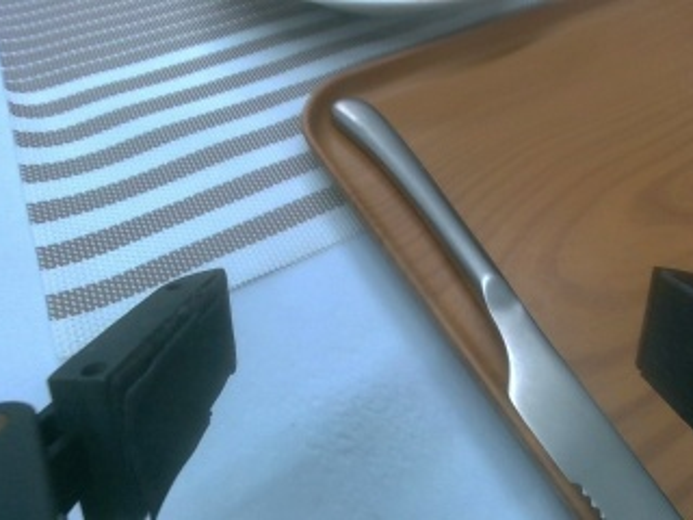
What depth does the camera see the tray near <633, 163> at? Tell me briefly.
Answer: Estimated at 7.0 inches.
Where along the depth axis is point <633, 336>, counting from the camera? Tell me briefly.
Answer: Maybe 5.5 inches.
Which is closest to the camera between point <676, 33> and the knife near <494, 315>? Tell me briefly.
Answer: The knife near <494, 315> sits closer.
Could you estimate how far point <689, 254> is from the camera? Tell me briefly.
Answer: 6.0 inches, roughly.
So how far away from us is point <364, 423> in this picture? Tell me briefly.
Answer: About 5.4 inches.
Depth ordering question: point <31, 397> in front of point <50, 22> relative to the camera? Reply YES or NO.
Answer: YES.
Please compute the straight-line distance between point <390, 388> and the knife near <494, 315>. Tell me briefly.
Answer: About 1.6 inches apart.
